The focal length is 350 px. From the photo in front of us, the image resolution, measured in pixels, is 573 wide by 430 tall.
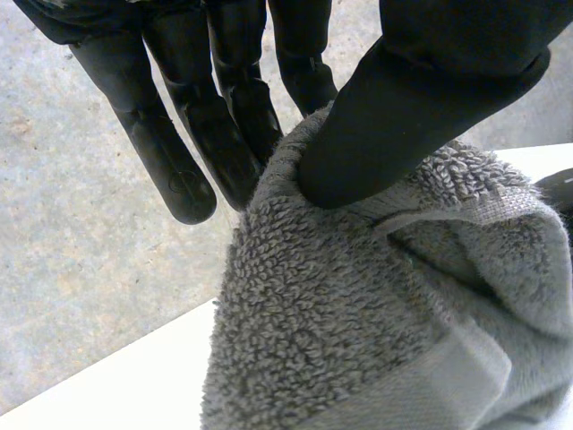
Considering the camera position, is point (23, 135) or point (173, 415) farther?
point (23, 135)

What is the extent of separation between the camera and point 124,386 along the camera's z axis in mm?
504

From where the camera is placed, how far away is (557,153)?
689 millimetres

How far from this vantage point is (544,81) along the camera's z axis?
0.995 m

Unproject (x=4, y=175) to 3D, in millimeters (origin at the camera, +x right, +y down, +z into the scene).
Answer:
(-451, -69, 557)

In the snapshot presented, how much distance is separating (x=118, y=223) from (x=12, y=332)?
0.796 ft

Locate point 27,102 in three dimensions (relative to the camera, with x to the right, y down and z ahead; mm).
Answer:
(-417, -185, 558)

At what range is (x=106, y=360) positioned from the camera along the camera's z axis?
61.5cm

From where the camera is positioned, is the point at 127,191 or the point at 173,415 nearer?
the point at 173,415

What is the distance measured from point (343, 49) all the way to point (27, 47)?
57.6cm

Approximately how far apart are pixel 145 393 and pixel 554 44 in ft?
4.285

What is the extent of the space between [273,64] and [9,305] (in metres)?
0.636

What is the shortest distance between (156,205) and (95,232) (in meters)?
0.112

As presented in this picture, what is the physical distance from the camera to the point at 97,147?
0.601 metres

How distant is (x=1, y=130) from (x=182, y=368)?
466 millimetres

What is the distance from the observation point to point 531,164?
689 mm

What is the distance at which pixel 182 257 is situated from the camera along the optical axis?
669mm

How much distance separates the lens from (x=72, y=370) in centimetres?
61.5

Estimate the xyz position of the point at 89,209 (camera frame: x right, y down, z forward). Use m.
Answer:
(-0.342, -0.015, 0.605)

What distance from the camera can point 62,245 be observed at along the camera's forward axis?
0.594 m
